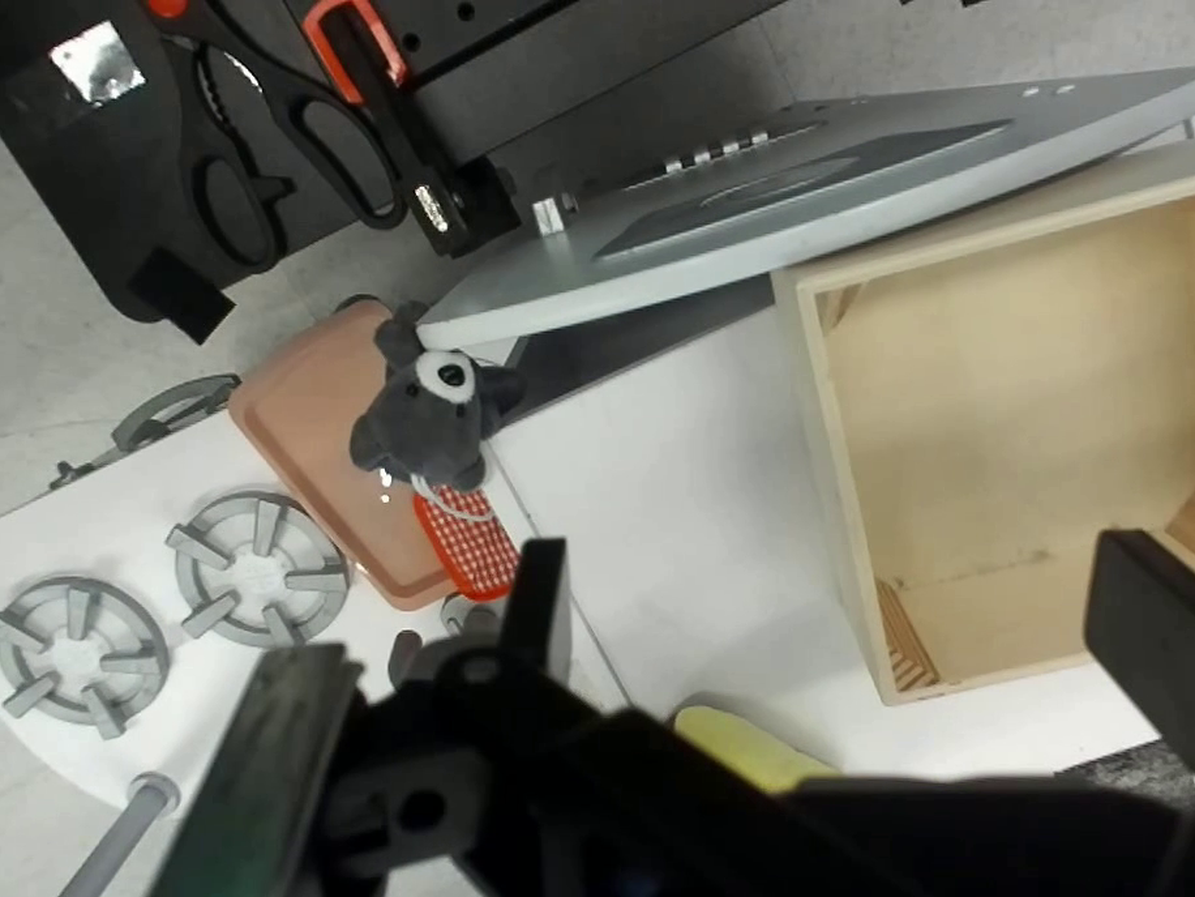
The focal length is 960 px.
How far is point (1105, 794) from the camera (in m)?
0.096
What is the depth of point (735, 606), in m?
0.343
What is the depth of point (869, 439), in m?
0.317
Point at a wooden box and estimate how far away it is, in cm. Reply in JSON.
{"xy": [1059, 344], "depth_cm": 30.6}
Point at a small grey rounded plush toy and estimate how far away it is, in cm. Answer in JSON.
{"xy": [445, 400], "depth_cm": 29.6}
